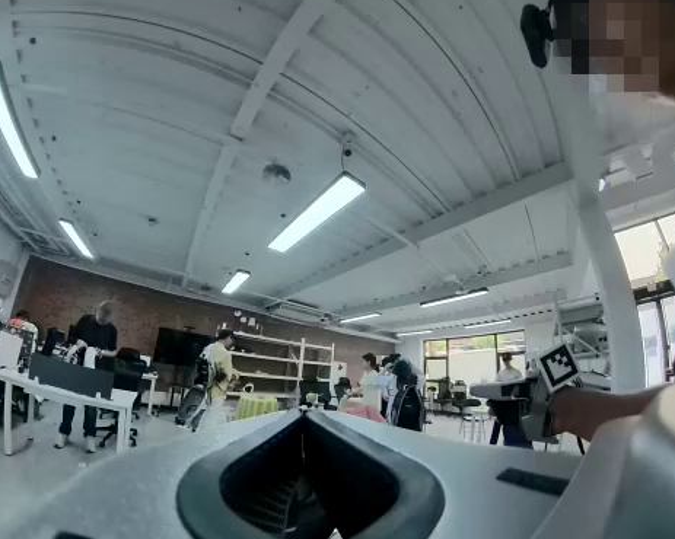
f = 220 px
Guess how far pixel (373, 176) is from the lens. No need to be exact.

194 cm

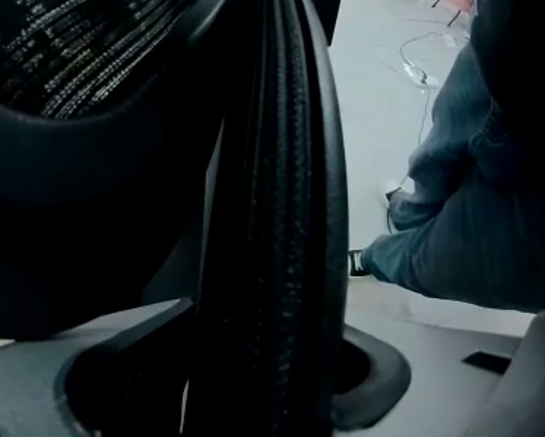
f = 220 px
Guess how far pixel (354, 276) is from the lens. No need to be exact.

101 cm

